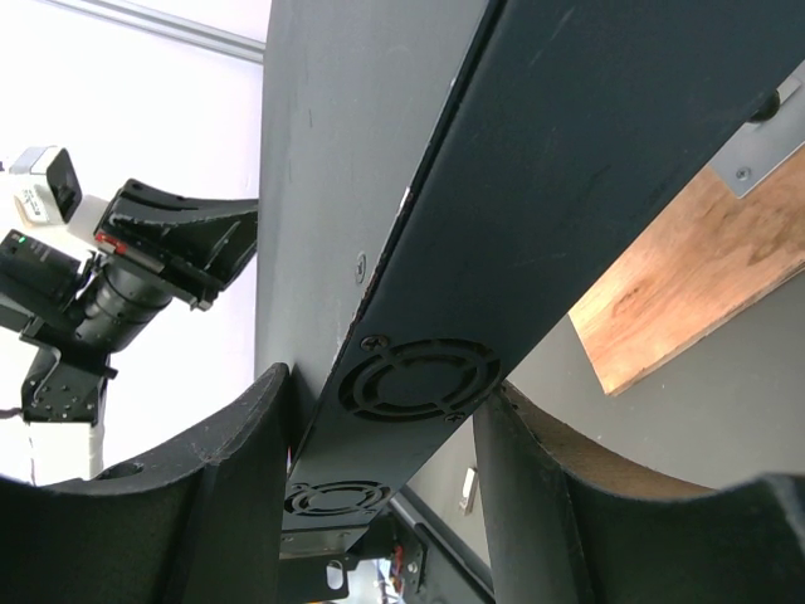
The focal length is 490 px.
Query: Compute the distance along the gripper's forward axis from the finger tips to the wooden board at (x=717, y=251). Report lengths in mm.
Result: 168 mm
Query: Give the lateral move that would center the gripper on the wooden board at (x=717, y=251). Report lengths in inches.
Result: 8.8 in right
